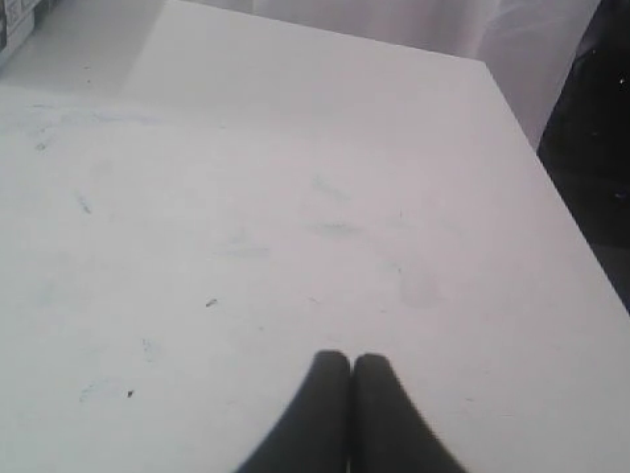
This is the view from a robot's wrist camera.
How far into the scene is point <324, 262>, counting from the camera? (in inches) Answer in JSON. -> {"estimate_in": 15.4}
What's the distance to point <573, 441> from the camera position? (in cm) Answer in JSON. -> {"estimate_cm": 31.3}
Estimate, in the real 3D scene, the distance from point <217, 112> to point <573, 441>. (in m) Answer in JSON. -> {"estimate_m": 0.347}
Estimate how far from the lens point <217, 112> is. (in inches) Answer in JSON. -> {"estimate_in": 20.3}
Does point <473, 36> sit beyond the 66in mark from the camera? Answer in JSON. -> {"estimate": false}
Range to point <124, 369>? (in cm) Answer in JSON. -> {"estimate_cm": 30.6}
